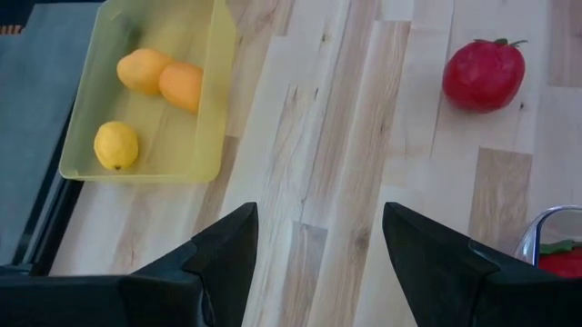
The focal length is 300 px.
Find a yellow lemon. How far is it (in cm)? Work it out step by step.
Pixel: (115, 145)
Edges: (116, 122), (116, 169)
Span in the image = 169 - 122 = 47 px
Real span ≈ 6.2 cm
Distance from the camera = focal length · real span / span in the image = 300 · 6.2 / 47 = 39.6 cm
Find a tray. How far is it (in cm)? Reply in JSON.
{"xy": [185, 27], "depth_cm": 44.1}
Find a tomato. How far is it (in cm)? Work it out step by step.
Pixel: (486, 66)
Edges: (483, 113), (485, 41)
Span in the image = √((485 - 483)² + (113 - 41)²) = 72 px
Real span ≈ 6.3 cm
Distance from the camera = focal length · real span / span in the image = 300 · 6.3 / 72 = 26.2 cm
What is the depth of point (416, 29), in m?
0.346
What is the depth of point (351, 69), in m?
0.355
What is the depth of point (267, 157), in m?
0.356
